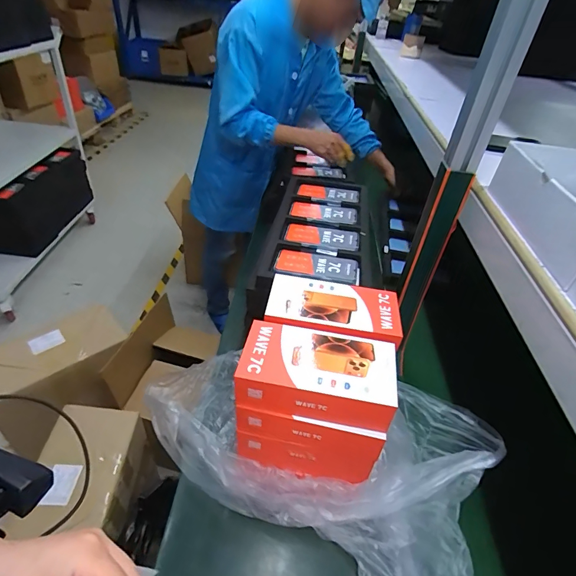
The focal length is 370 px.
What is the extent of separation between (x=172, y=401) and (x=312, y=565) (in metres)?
0.354

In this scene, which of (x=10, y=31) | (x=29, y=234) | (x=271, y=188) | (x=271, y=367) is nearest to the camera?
(x=271, y=367)

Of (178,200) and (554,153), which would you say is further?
(178,200)

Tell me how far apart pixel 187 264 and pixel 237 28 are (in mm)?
1214

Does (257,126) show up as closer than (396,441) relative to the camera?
No

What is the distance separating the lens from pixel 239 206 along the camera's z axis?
1415 millimetres

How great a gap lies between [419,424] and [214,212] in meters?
1.100

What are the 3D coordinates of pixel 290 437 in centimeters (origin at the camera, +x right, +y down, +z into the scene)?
(0.3, 18.9, 46.9)

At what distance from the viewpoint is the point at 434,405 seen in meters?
0.700

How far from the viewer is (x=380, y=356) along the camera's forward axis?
0.448 meters

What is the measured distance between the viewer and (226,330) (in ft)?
2.657

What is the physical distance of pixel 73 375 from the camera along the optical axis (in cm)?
101.4

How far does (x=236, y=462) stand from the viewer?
0.521 m

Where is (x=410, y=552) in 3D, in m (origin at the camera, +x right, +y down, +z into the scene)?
(0.164, 0.355, 0.499)

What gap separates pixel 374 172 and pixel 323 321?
39.45 inches

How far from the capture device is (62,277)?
1.993 metres

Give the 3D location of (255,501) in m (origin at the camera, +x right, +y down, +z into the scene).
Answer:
(-0.046, 0.304, 0.530)

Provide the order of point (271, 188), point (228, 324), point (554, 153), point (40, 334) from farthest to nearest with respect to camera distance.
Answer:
point (271, 188) > point (40, 334) > point (228, 324) > point (554, 153)

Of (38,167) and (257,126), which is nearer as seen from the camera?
(257,126)

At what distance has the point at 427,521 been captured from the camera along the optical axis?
531 millimetres

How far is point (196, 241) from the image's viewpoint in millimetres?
1806

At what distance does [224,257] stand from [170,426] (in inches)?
45.02

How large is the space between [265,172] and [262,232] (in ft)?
0.861
